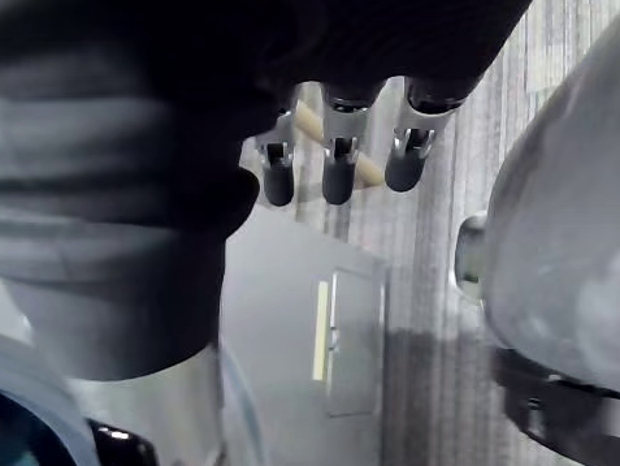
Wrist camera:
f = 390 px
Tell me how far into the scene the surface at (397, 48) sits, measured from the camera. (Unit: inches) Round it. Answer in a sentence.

The surface at (397, 48) lies at roughly 3 inches from the camera.

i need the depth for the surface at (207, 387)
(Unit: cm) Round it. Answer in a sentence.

The surface at (207, 387) sits 8 centimetres from the camera.

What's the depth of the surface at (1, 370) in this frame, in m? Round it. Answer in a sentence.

The camera sees the surface at (1, 370) at a depth of 0.19 metres.

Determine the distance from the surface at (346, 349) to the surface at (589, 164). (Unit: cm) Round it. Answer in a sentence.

A string stretched from the surface at (346, 349) to the surface at (589, 164) would measure 36 centimetres.

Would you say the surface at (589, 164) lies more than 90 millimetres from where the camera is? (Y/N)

Y

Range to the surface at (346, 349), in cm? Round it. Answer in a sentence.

The z-distance from the camera to the surface at (346, 349) is 45 centimetres.

